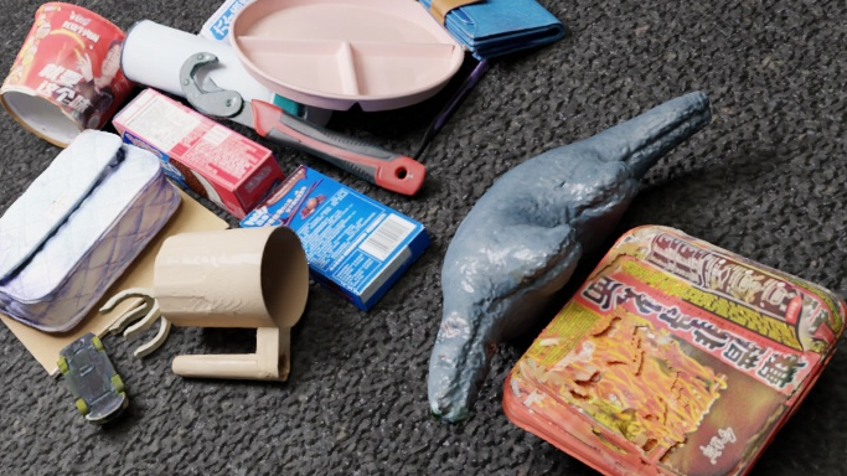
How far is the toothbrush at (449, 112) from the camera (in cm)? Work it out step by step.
Edge pixels: (486, 59), (413, 159)
True size across the line of sight ≈ 11.5 cm
Size in the image = sqrt((486 - 413)^2 + (159 - 59)^2) = 124 px
Focal length ≈ 1140 px
Distance from the camera = focal length * true size / size in the image = 1140 * 11.5 / 124 = 105.7 cm
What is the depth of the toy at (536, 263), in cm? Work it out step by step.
Edge pixels: (703, 92), (434, 415)
True size across the line of sight ≈ 31.3 cm
Size in the image = sqrt((703 - 434)^2 + (415 - 92)^2) = 420 px
Distance from the camera = focal length * true size / size in the image = 1140 * 31.3 / 420 = 85.0 cm
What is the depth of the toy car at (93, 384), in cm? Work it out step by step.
Edge pixels: (70, 342), (112, 419)
True size across the line of sight ≈ 7.3 cm
Size in the image = sqrt((112 - 70)^2 + (419 - 342)^2) = 88 px
Distance from the camera = focal length * true size / size in the image = 1140 * 7.3 / 88 = 94.6 cm
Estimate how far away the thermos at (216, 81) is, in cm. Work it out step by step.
Edge pixels: (126, 33), (323, 125)
True size across the line of sight ≈ 21.9 cm
Size in the image = sqrt((323 - 126)^2 + (125 - 33)^2) = 217 px
Distance from the camera = focal length * true size / size in the image = 1140 * 21.9 / 217 = 115.1 cm
